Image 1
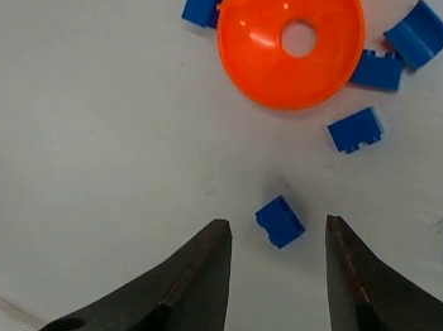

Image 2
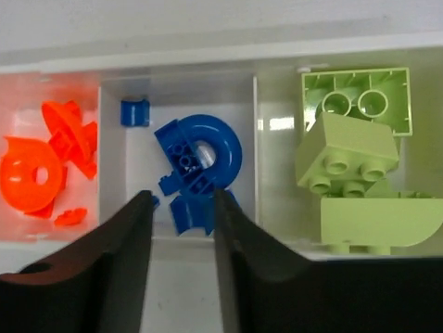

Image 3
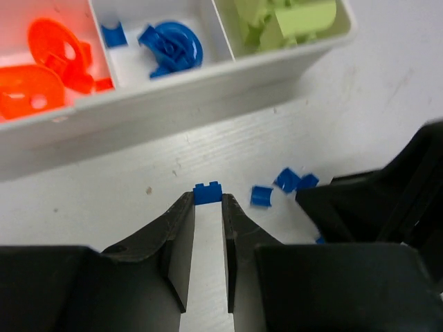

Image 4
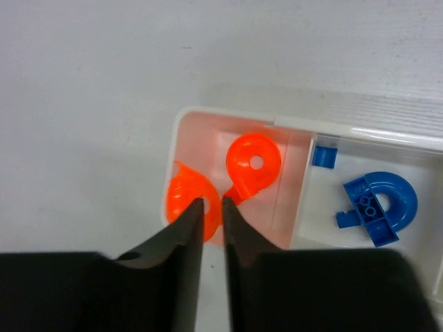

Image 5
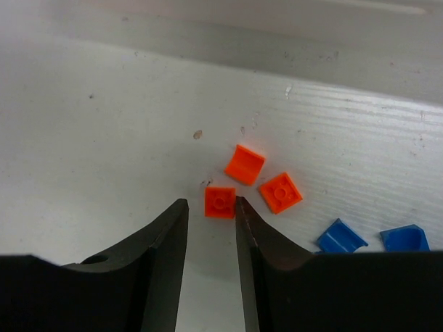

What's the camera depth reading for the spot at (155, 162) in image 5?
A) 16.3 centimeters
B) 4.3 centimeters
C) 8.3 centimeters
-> A)
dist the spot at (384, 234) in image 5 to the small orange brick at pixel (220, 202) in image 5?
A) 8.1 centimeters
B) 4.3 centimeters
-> A)
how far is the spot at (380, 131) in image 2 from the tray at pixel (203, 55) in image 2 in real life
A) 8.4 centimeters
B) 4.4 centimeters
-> A)
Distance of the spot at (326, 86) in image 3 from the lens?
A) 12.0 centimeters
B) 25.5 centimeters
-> B)
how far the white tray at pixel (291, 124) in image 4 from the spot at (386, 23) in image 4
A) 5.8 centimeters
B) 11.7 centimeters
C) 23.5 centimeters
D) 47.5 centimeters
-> B)
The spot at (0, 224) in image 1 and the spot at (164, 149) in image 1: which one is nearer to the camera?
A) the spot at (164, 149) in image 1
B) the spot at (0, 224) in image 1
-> A)
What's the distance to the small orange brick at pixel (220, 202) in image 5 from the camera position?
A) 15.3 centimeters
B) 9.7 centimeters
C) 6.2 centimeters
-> A)
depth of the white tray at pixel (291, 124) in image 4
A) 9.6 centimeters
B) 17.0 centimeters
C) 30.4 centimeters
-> B)
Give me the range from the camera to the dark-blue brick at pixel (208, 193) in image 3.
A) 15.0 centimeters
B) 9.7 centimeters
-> A)
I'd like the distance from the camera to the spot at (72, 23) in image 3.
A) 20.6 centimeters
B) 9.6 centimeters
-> A)
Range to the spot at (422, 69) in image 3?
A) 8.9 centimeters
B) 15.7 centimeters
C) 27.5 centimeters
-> C)
